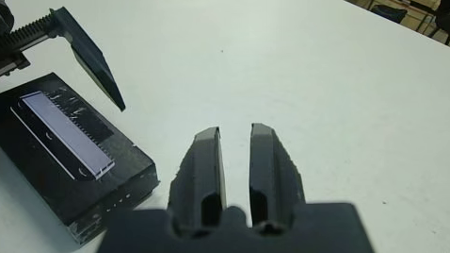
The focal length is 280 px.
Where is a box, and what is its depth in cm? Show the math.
Pixel: (85, 168)
Edge pixels: (26, 178), (102, 117)
Size in the image = √((102 - 26)² + (178 - 117)²) = 97 px
Physical size ≈ 5.7 cm
Depth = focal length × physical size / size in the image = 280 × 5.7 / 97 = 16.5 cm
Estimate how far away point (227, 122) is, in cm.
24.6
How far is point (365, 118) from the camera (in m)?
0.288
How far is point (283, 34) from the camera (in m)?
0.401
